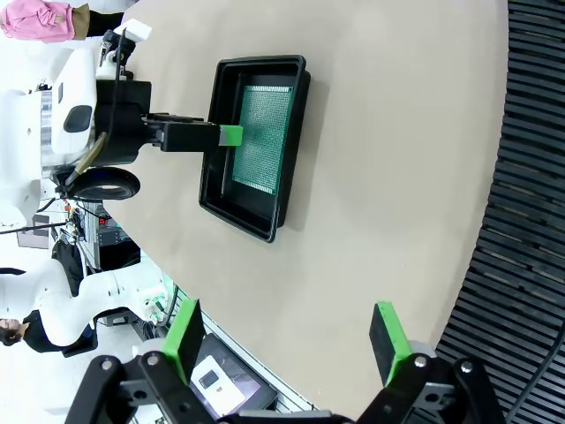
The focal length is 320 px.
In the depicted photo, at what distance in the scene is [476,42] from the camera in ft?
0.604

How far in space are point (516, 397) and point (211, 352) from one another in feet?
2.186

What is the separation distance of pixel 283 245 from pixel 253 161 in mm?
105

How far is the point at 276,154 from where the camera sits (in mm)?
341

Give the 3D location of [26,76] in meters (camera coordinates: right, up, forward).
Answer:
(-2.460, 1.383, 2.066)

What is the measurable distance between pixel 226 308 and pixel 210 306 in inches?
1.75

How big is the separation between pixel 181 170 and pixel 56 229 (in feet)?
8.366

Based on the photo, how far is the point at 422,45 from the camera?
0.215 meters

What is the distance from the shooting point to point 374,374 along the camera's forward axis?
283 mm

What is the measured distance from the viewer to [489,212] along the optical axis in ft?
0.598

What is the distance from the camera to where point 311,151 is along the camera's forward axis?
310 millimetres

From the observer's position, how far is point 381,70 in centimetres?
24.6

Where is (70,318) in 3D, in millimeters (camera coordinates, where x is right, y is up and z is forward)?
(-553, -256, 665)

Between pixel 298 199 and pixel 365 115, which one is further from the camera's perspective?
pixel 298 199

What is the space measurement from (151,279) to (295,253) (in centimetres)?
68.4

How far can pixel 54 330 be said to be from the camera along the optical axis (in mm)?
630

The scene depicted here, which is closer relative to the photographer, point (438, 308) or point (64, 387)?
point (438, 308)

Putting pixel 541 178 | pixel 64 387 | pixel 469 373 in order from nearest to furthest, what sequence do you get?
pixel 469 373, pixel 541 178, pixel 64 387

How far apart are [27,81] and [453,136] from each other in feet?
11.296

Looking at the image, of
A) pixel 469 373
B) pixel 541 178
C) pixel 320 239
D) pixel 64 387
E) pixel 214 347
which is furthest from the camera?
pixel 64 387

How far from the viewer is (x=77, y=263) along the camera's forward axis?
1.660m

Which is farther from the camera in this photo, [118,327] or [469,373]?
[118,327]

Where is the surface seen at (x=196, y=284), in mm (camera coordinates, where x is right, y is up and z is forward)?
(-140, -106, 498)
